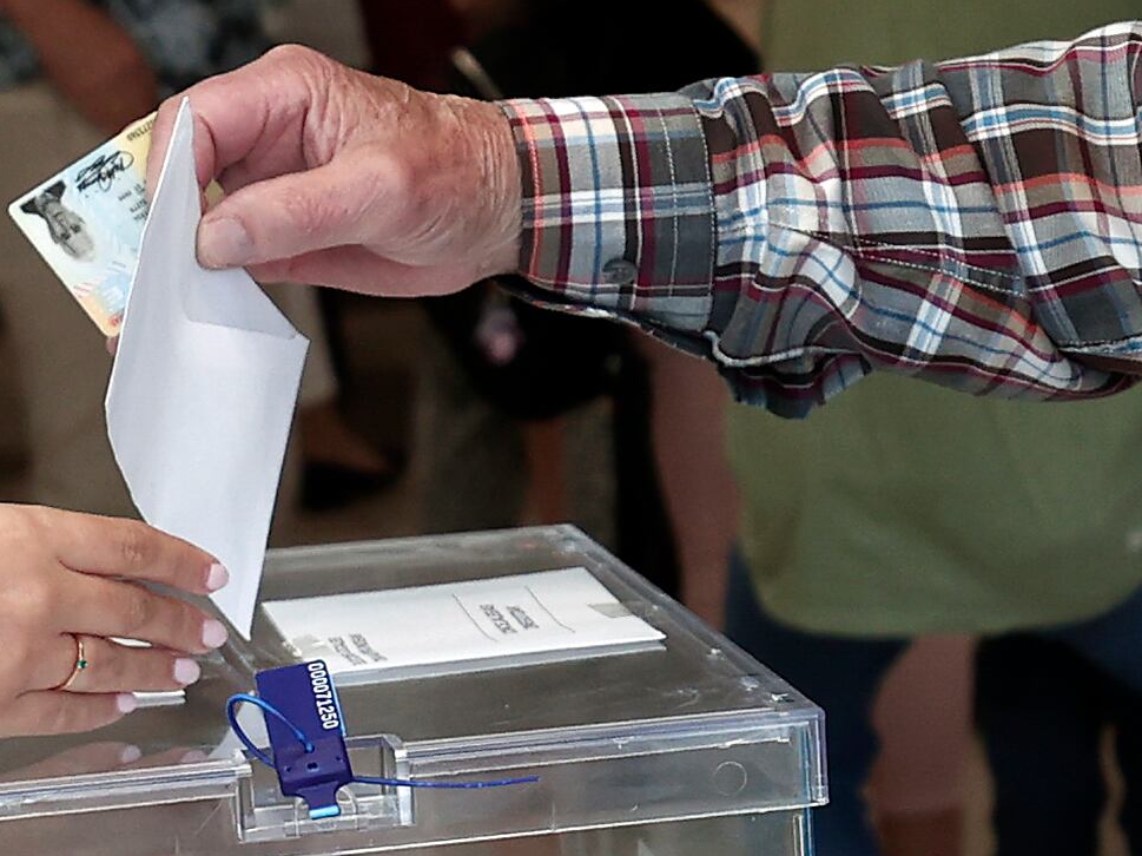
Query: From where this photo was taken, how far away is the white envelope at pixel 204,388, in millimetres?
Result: 1371
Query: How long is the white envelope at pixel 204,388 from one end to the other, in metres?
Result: 0.167
